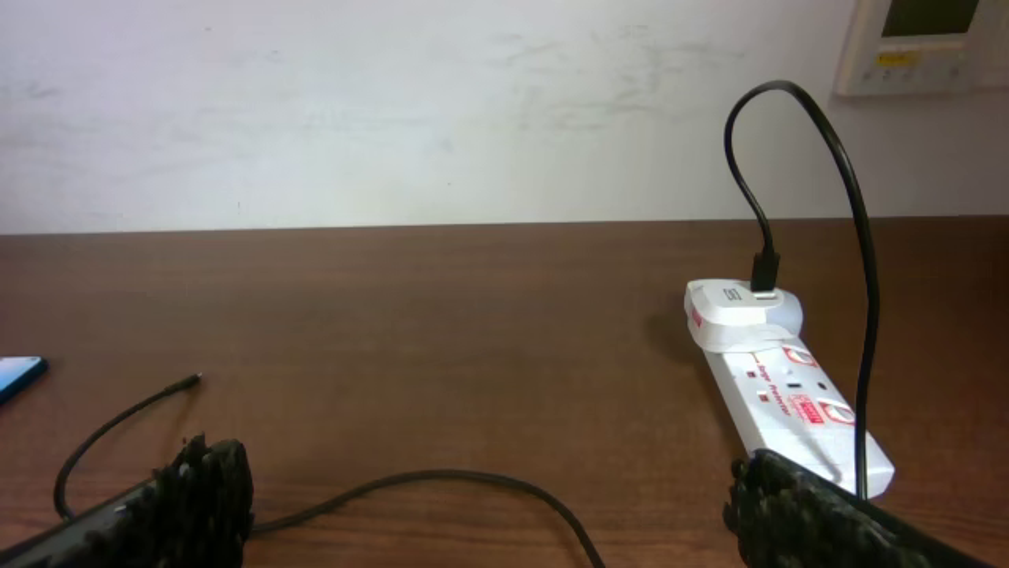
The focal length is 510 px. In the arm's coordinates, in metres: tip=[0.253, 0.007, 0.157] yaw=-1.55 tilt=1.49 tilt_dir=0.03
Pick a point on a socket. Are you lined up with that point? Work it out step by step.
Socket: at (782, 387)
Going straight down, the gripper lands: below the picture
Error right in the picture: about 0.169 m
Error up in the picture: about 0.182 m
Picture right, in the arm's axes = (cos(yaw), sin(yaw)) = (cos(-1.55), sin(-1.55)) = (0.021, -1.000)
Picture up, in the arm's axes = (-sin(yaw), cos(yaw)) = (1.000, 0.021)
Move = error right * picture right + error up * picture up = 0.169 * (0.021, -1.000) + 0.182 * (1.000, 0.021) = (0.186, -0.165) m
Target = tip + move = (0.253, 0.007) + (0.186, -0.165) = (0.439, -0.158) m
Distance to move = sqrt(0.186^2 + (-0.165)^2) = 0.249 m
Lined up (within 0.02 m)? 0.249 >= 0.02, so no
